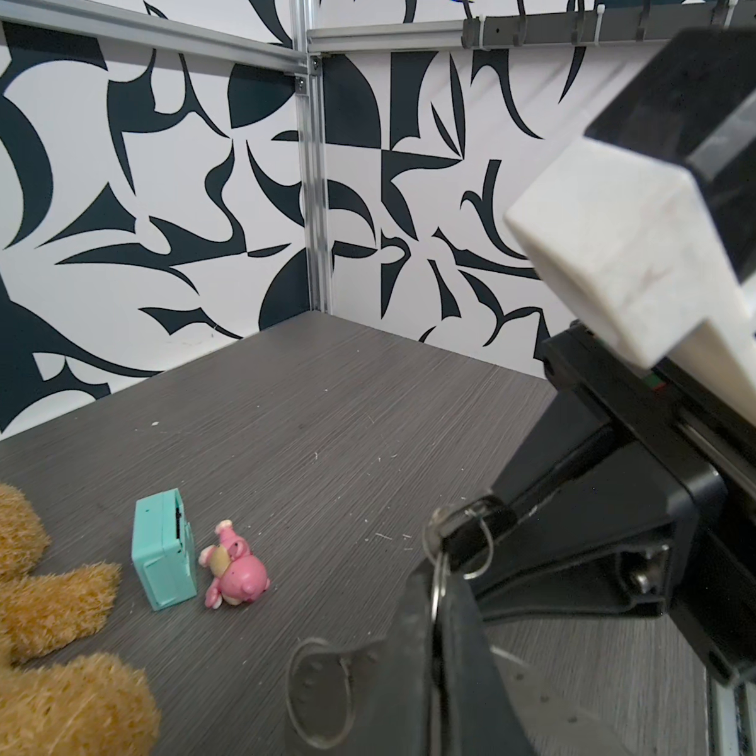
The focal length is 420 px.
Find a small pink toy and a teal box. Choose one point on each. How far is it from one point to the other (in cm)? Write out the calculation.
Small pink toy: pixel (242, 581), depth: about 31.7 cm
Teal box: pixel (162, 539), depth: about 30.7 cm
Offset across the image: about 6.3 cm
Depth offset = 31.7 - 30.7 = 1.0 cm
Total distance = sqrt(offset across the image^2 + depth offset^2) = sqrt(6.3^2 + 1.0^2) = 6.4 cm
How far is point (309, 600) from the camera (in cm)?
33.8
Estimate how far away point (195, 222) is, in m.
0.663
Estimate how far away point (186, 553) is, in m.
0.330
